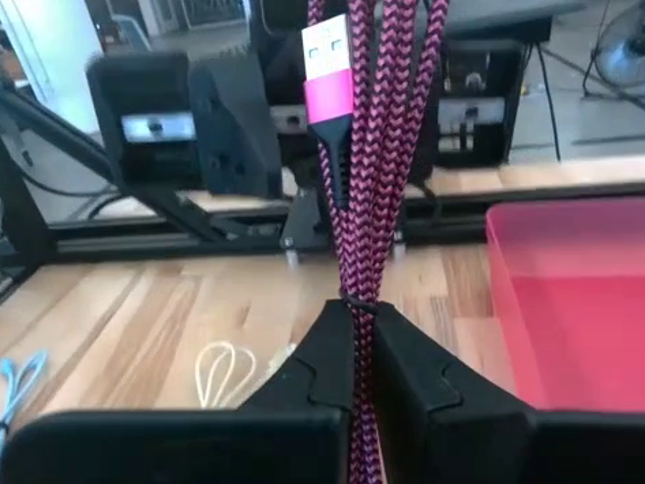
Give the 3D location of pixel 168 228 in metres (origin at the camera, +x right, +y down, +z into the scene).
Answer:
(-0.173, -0.015, 0.497)

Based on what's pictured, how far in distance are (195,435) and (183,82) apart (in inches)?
7.49

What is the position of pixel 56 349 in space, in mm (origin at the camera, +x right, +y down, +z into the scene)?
(-226, 92, 373)

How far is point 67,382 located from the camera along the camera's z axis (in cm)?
33.9

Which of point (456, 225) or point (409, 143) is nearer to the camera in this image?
point (409, 143)

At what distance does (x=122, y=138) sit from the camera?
0.201 meters

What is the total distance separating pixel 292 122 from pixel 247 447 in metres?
0.194

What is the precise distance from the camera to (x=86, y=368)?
0.349m

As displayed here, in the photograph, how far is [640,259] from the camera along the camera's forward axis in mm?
358

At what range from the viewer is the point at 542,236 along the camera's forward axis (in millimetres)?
369

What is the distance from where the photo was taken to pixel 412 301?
1.193 feet

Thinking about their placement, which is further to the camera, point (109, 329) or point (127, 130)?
point (109, 329)

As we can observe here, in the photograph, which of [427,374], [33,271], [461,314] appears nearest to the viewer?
[427,374]

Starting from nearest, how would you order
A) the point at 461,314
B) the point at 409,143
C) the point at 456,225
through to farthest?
the point at 409,143, the point at 461,314, the point at 456,225

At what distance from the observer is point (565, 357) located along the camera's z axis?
0.963 ft

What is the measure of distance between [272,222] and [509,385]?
0.282m

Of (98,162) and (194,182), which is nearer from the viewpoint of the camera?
(194,182)

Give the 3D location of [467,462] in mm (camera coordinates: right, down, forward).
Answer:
(16, 24, 49)

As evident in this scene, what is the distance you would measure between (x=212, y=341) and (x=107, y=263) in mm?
202

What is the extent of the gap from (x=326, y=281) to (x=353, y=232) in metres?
0.309

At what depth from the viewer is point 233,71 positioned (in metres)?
0.171

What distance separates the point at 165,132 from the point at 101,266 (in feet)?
1.089

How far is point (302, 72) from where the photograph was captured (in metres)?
0.195
